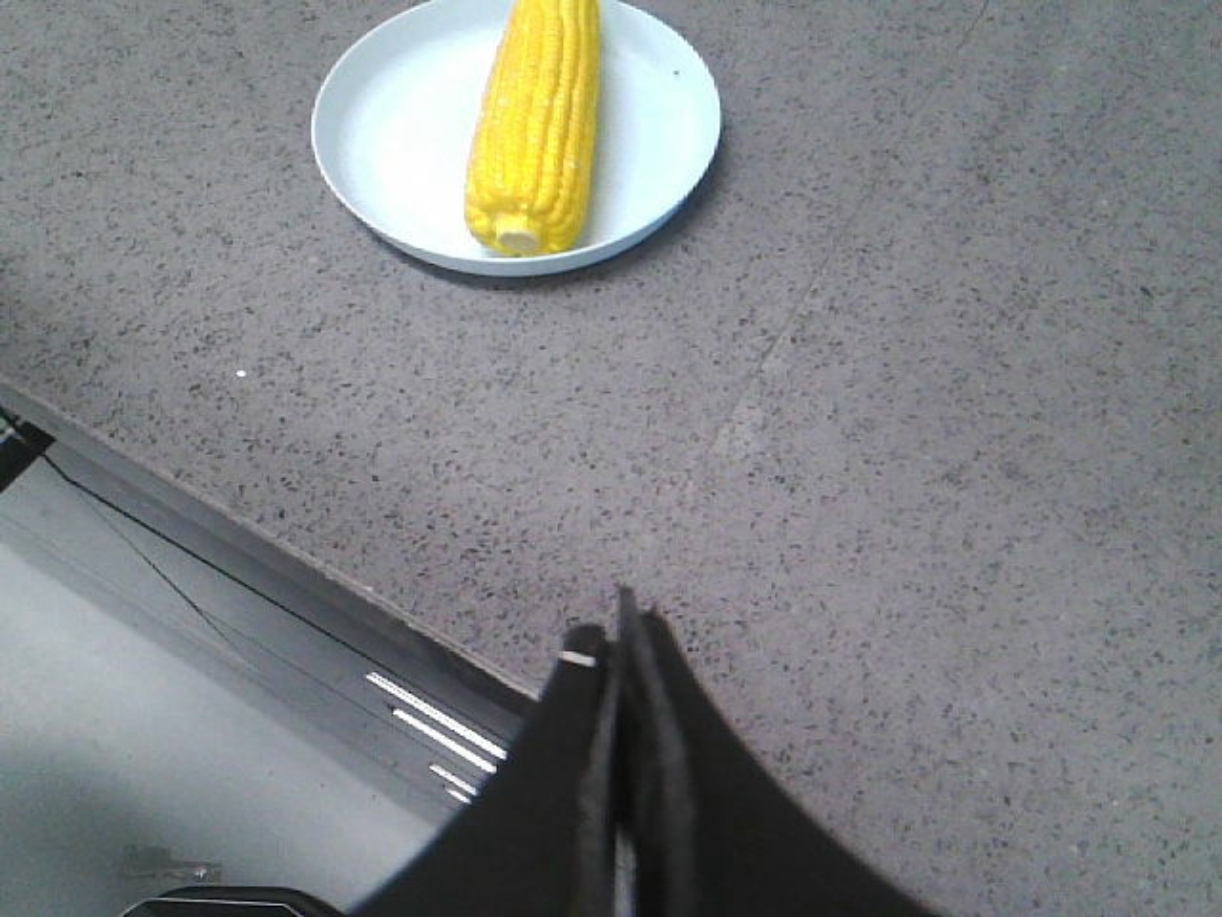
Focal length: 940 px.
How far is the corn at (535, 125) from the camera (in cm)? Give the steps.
True span ≈ 4.9 cm
Endpoints: (480, 120), (595, 132)
Apparent span = √((595 − 480)² + (132 − 120)²) = 116 px
Distance from the camera = focal length × true span ÷ apparent span = 940 × 4.9 ÷ 116 = 39.7 cm
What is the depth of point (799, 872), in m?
0.07
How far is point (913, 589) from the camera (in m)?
0.33
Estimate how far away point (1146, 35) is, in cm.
49.1
